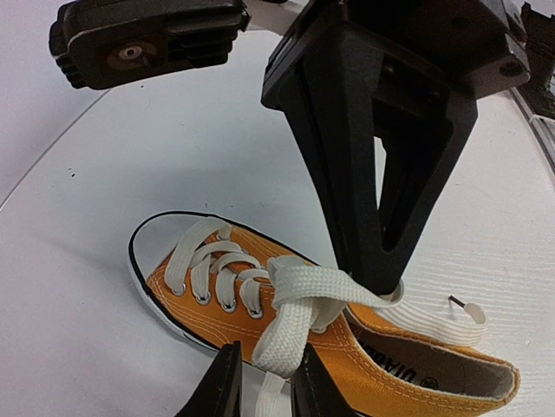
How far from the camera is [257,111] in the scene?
35.0cm

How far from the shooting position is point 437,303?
178 millimetres

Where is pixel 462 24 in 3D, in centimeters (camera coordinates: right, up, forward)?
(5.6, 5.2, 6.3)

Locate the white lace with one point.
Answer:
[279,334]

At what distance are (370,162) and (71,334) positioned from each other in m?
0.250

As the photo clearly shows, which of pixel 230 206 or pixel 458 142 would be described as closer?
pixel 458 142

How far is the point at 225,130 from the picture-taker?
1.087 ft

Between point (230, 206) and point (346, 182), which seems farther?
point (230, 206)

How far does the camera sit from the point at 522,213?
21.1 cm

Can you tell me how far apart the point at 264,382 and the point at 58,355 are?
0.558 feet

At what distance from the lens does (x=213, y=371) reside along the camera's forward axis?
0.072m

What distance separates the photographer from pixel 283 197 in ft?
0.843

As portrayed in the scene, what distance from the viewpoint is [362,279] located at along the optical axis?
0.087m

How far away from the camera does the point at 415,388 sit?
0.099m

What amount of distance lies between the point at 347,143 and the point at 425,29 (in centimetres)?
4.4

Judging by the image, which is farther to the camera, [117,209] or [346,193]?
[117,209]

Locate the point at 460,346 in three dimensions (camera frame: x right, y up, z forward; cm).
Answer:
(9.0, -6.7, 10.8)
